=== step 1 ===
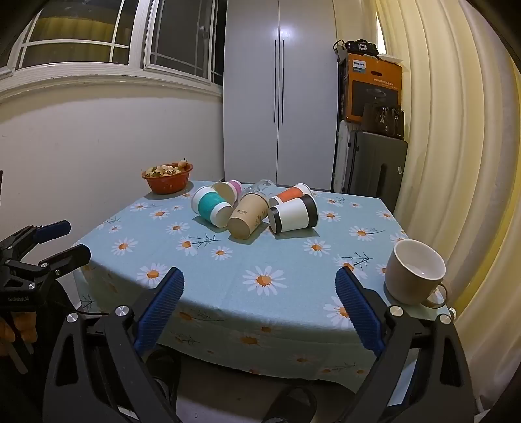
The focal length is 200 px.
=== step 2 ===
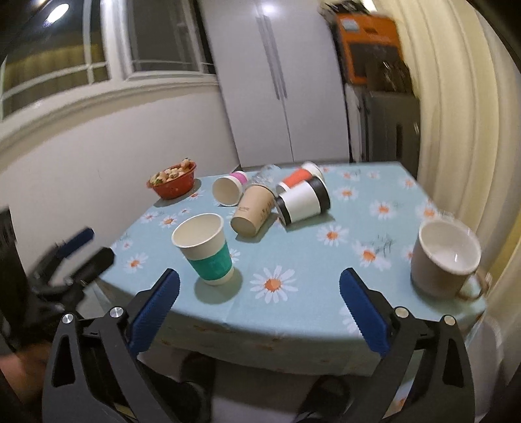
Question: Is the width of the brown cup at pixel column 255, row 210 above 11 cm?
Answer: nope

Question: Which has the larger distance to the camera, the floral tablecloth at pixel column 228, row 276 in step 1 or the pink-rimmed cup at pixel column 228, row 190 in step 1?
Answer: pink-rimmed cup

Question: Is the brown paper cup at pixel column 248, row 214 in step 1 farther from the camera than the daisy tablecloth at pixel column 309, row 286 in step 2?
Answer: yep

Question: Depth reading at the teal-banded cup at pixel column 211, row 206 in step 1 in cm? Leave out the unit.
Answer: 41.7

